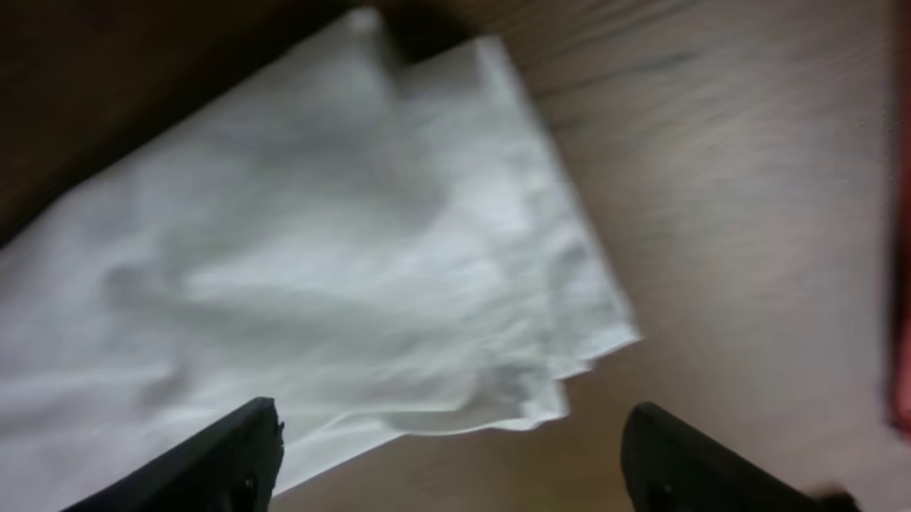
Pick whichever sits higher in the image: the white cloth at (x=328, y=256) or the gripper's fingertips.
the white cloth at (x=328, y=256)
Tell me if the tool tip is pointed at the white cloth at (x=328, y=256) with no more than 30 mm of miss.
no
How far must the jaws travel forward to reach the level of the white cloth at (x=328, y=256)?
7.0 cm
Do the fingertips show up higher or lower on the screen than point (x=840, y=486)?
higher
